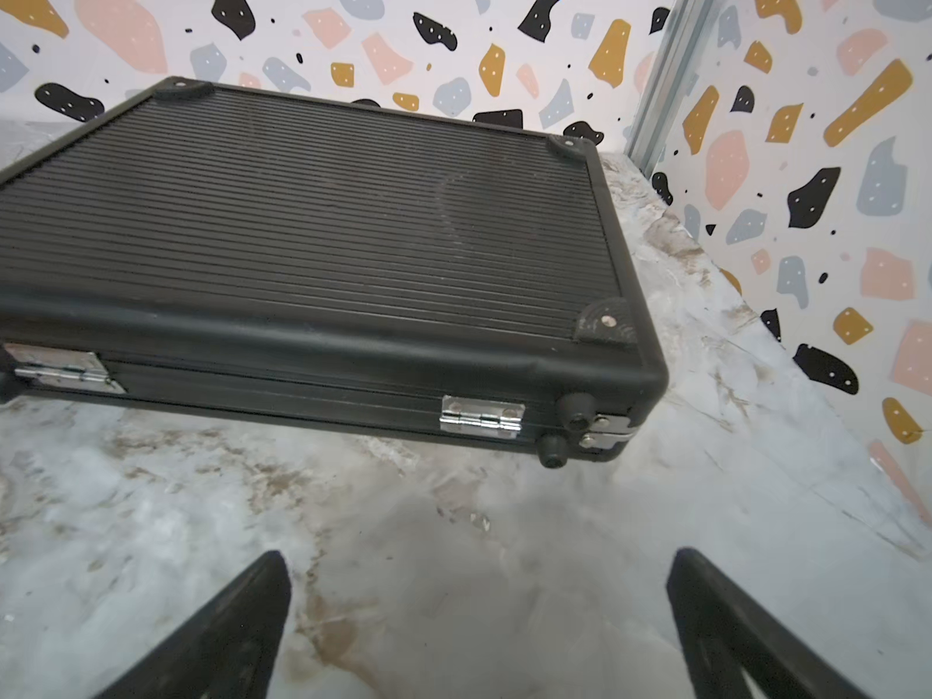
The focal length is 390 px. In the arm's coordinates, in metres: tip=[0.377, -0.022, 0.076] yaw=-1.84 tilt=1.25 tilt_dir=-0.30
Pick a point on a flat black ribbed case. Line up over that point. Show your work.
Flat black ribbed case: pixel (294, 242)
Going straight down, the gripper lands at: (465, 632)
Error right in the image ≈ -0.083 m
Error up in the image ≈ 0.115 m
Image right, in the arm's axes = (cos(yaw), sin(yaw)) = (cos(-1.84), sin(-1.84)) = (-0.266, -0.964)
Image up, in the arm's axes = (-sin(yaw), cos(yaw)) = (0.964, -0.266)
Move = error right * image right + error up * image up = -0.083 * (-0.266, -0.964) + 0.115 * (0.964, -0.266) = (0.133, 0.049) m
Goal = tip + move = (0.377, -0.022) + (0.133, 0.049) = (0.510, 0.027) m
Length of the move = sqrt(0.133^2 + 0.049^2) = 0.142 m
Already lined up (within 0.02 m)? 0.142 >= 0.02, so no
